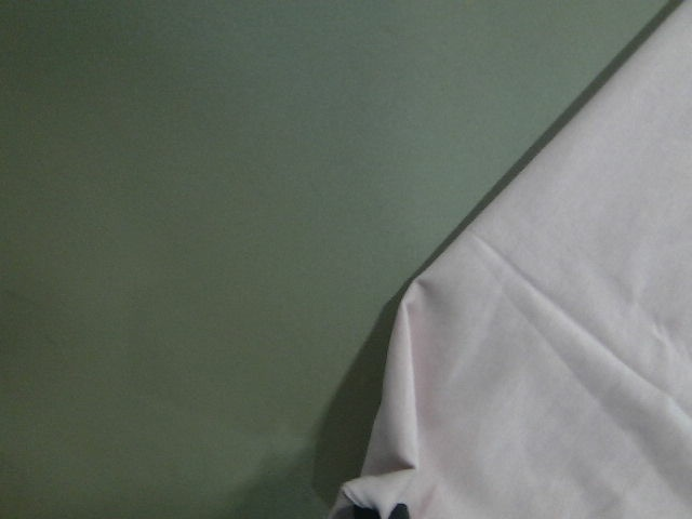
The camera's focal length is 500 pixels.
Can you tell how far the point at column 34, row 414 is from the camera, in inches? Answer in JSON.
Answer:
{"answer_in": 6.9}
Tell me how far into the scene the point at column 171, row 142 sits, measured from the camera. (Unit: inches) Answer in JSON.
Answer:
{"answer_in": 7.2}
depth from camera for the point at column 564, row 57
(Unit: inches) Answer in JSON.
Answer:
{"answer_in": 7.6}
In this picture, how far from the camera is the point at column 143, row 425, in inches? Answer in JSON.
Answer:
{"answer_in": 7.0}
Can you tell how far the point at column 415, row 65 is from the camera, in inches? Answer in JSON.
Answer:
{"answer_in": 7.5}
